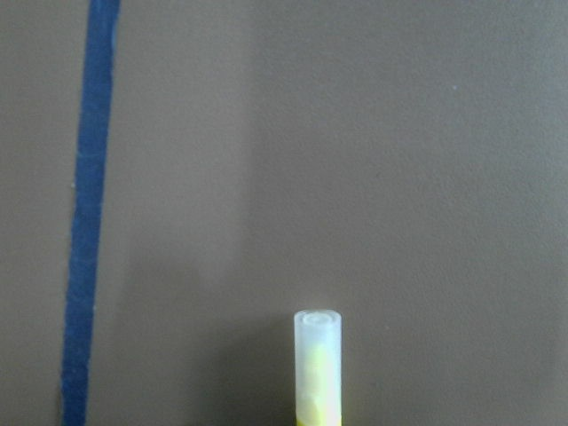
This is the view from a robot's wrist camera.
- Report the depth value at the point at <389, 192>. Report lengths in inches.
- 5.6 inches
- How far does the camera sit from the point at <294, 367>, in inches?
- 5.8 inches
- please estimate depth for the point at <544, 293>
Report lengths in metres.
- 0.146 metres
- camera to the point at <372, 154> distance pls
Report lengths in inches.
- 5.5 inches
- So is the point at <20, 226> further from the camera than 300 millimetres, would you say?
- no
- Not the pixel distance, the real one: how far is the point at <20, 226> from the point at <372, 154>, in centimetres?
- 12.4 centimetres
